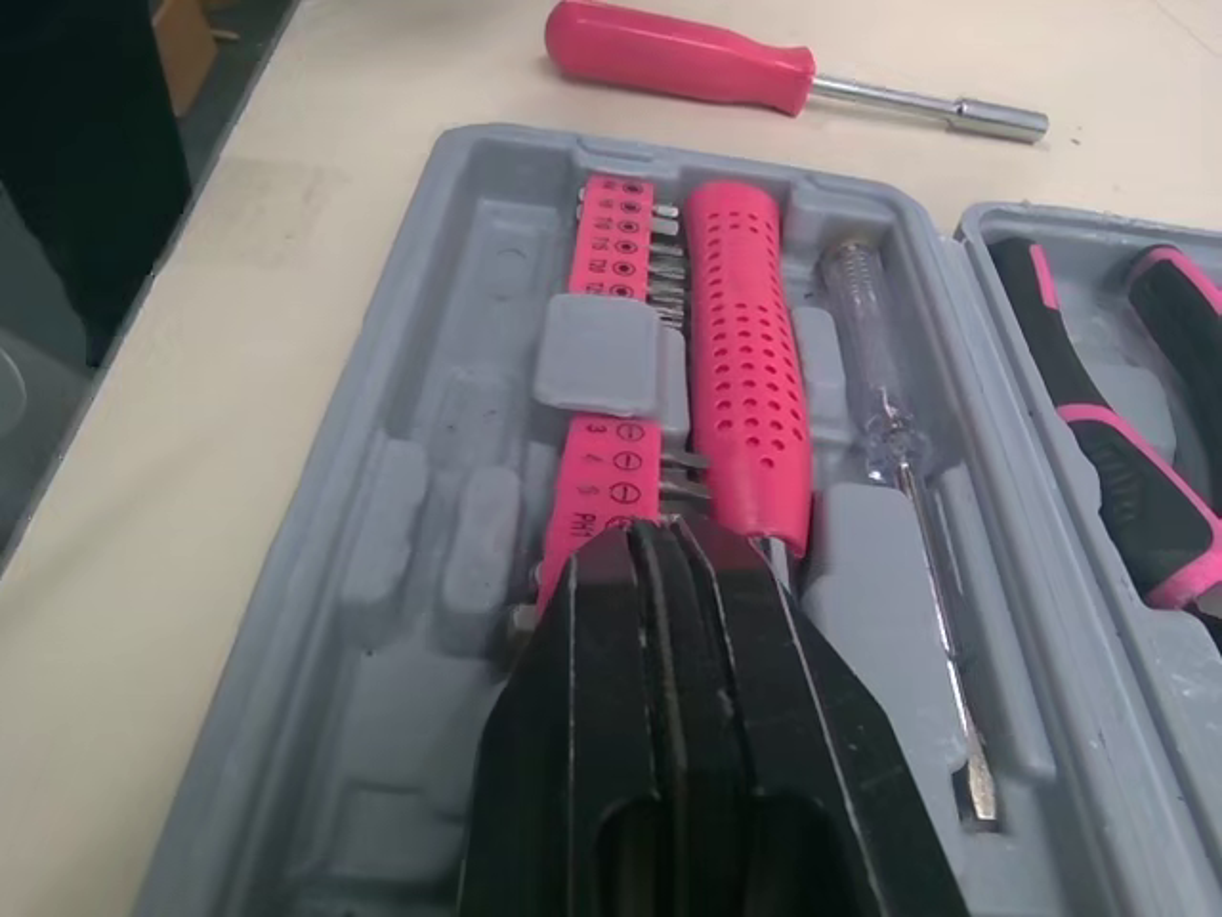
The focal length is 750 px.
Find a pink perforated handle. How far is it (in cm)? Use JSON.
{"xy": [736, 344], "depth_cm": 14.5}
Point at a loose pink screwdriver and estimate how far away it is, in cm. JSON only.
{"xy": [764, 79], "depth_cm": 24.1}
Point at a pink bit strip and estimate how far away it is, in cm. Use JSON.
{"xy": [611, 470], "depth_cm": 12.5}
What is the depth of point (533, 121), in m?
0.224
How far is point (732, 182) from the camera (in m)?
0.182
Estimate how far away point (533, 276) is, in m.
0.169
